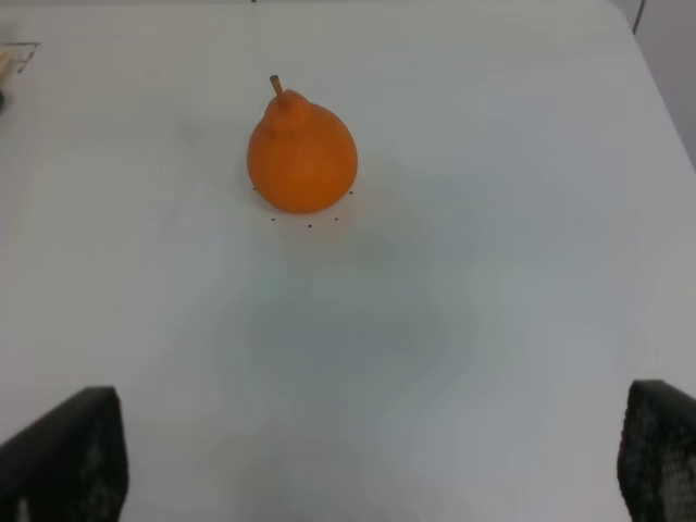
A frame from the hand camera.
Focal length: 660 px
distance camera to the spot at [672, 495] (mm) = 111
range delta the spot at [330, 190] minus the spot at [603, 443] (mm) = 91
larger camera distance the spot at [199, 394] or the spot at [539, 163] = spot at [539, 163]
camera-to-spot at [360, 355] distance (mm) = 426
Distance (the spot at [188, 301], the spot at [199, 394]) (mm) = 72
